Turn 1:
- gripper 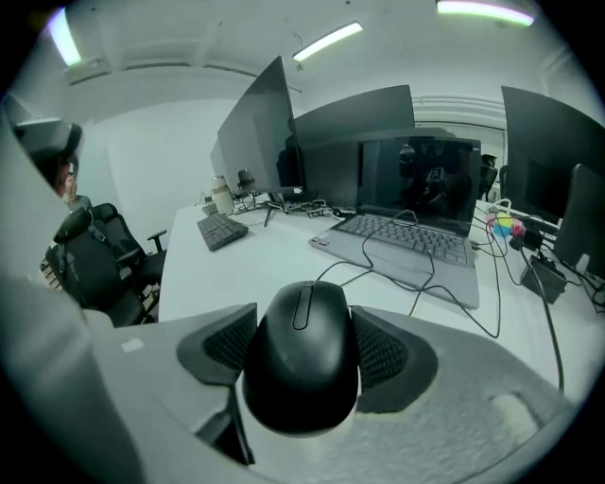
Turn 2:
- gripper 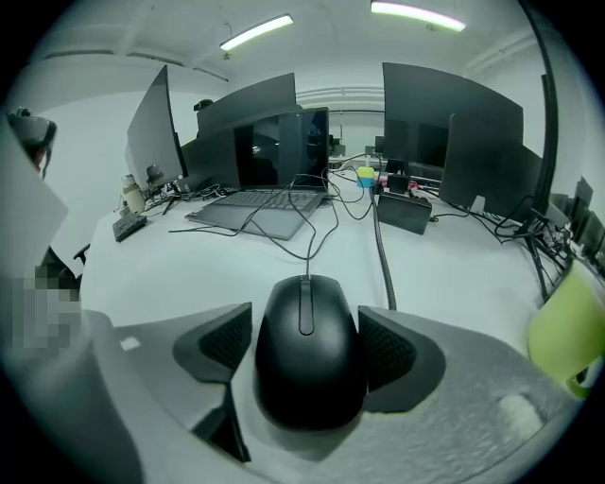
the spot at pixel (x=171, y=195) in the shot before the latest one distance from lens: 175.9 centimeters
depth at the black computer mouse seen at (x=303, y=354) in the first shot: 6.0 centimeters
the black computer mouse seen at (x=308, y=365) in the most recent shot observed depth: 7.1 centimeters
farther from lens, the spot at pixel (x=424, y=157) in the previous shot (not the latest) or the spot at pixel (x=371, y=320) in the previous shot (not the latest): the spot at pixel (x=424, y=157) in the previous shot (not the latest)
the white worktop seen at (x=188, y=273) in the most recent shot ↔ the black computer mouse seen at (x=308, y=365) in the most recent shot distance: 17.1 centimeters
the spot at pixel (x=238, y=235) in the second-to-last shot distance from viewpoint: 39.6 centimeters
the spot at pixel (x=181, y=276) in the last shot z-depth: 14.6 centimeters
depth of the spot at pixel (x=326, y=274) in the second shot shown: 14.1 centimeters
